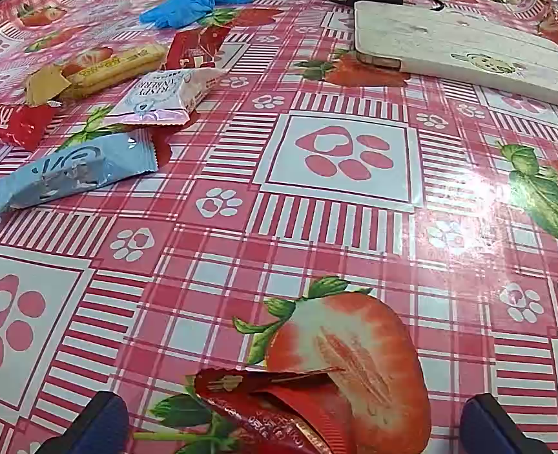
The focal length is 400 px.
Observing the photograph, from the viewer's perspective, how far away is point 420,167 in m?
0.186

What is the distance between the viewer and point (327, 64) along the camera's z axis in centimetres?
27.6

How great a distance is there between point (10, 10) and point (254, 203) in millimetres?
613

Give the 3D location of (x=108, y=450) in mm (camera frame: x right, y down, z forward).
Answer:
(-46, 57, 87)

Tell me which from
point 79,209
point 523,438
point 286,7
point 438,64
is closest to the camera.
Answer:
point 523,438

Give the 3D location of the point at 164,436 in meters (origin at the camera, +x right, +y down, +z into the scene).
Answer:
(-0.035, 0.060, 0.102)

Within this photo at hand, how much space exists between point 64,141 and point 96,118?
0.027 metres

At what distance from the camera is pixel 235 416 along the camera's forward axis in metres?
0.080

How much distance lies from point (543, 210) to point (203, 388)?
17.5 centimetres

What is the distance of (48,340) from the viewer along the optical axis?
0.125 meters

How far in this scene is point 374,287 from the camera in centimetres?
13.8

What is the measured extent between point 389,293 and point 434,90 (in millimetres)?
180

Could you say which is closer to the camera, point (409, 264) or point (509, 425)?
point (509, 425)

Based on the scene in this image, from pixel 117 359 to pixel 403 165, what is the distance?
15.2cm

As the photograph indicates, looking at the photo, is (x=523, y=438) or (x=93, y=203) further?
(x=93, y=203)

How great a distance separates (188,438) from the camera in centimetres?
10.2

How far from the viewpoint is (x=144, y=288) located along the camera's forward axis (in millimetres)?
140

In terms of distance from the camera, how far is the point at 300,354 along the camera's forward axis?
0.121 meters

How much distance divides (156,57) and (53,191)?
0.152m

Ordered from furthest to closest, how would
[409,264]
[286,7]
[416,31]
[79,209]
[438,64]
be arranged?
[286,7]
[416,31]
[438,64]
[79,209]
[409,264]

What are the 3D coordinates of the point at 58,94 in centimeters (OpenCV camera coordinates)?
(-15.3, -9.7, 23.8)

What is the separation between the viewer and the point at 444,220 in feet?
0.528

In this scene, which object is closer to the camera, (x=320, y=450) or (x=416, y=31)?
(x=320, y=450)
